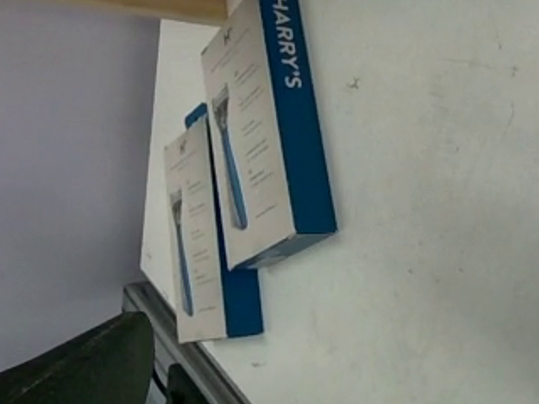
[request] How far forward must the end effector still travel before its fingertips come level with the blue box @ (218, 300)?
[reply] 8.9 inches
[request] Sideways adjustment for the blue box @ (218, 300)?
[reply] 4.2 inches left
